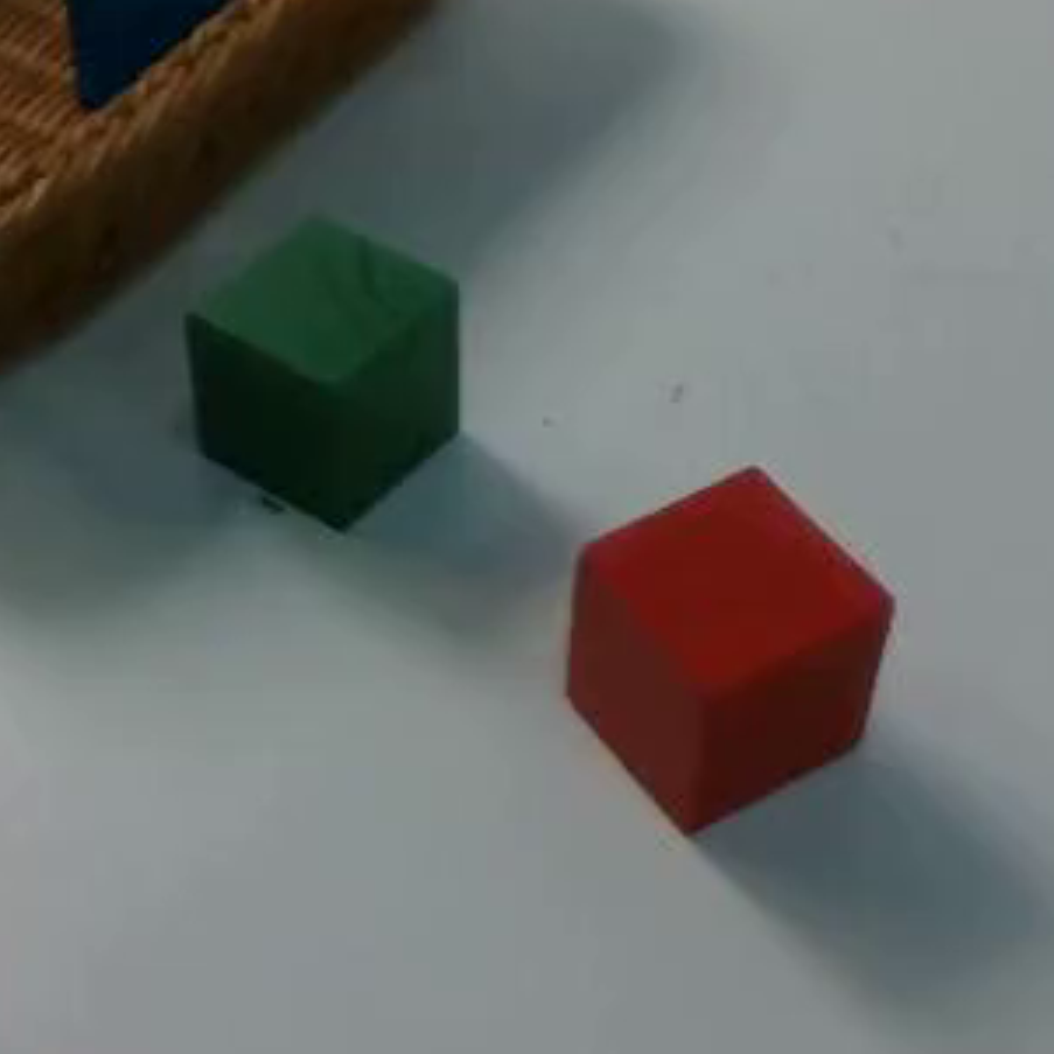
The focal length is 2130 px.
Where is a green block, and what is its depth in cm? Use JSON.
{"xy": [320, 355], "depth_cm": 51.0}
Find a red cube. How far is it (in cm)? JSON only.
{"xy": [726, 653], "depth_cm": 44.1}
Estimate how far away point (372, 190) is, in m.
0.63
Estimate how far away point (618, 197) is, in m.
0.62
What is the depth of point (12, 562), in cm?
54.1
